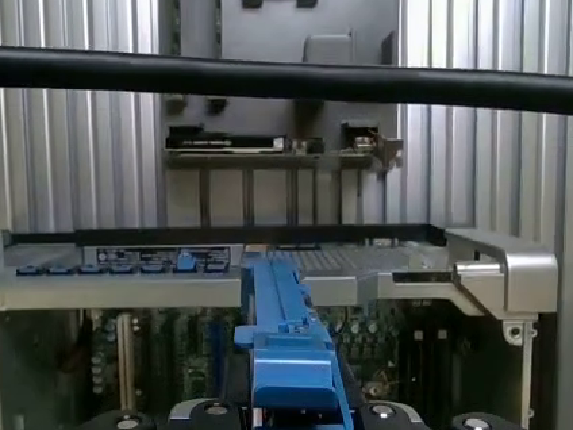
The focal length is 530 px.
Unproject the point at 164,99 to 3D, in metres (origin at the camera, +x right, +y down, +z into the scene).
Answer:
(-0.107, -0.101, 0.459)

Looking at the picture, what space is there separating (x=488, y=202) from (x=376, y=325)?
15.1 cm

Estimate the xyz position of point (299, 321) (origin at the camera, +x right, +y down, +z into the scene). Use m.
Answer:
(0.003, 0.029, 0.147)

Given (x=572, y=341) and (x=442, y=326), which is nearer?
(x=442, y=326)

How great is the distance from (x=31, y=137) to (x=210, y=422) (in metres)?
0.44

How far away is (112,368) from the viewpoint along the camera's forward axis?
0.47m

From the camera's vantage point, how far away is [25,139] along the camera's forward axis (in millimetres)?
466

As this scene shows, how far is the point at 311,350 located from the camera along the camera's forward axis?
12.3 cm

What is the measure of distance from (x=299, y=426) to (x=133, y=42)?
1.407 feet

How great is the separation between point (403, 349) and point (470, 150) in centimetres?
18.7

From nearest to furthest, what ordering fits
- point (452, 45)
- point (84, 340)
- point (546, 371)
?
point (546, 371), point (84, 340), point (452, 45)

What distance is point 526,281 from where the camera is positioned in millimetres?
324

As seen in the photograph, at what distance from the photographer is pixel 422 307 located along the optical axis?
47.5 cm

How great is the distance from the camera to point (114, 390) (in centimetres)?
46.7

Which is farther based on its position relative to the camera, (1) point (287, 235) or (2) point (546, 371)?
(1) point (287, 235)

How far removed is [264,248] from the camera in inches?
18.16

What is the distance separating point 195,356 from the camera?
471 millimetres
